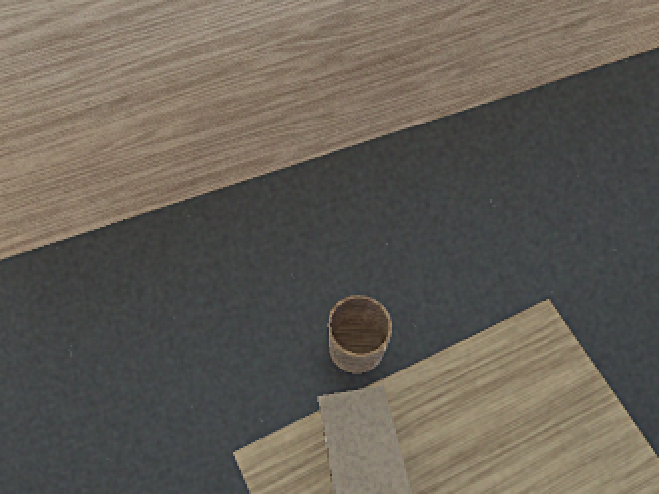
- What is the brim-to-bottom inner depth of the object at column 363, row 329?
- 46 millimeters
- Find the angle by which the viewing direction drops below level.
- 64°
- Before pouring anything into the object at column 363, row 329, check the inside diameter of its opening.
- 48 millimeters
